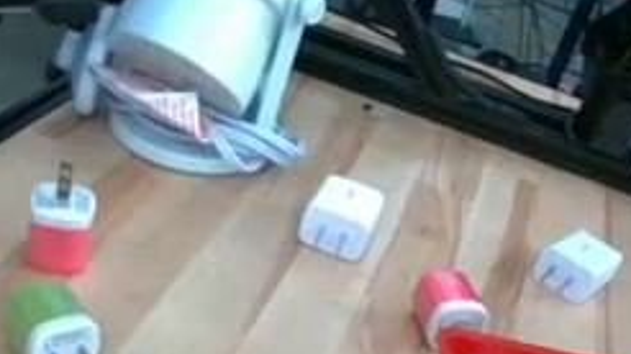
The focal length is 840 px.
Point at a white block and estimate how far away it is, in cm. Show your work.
Position in the image: (578, 265)
Opposite edges: (548, 247), (607, 284)
Apparent size = sqrt((607 - 548)^2 + (284 - 247)^2) = 70 px
Physical size: about 4.2 cm
Depth = focal length * physical size / apparent size = 840 * 4.2 / 70 = 50.4 cm
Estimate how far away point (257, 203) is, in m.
0.512
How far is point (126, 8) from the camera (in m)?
0.470
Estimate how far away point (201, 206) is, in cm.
49.3
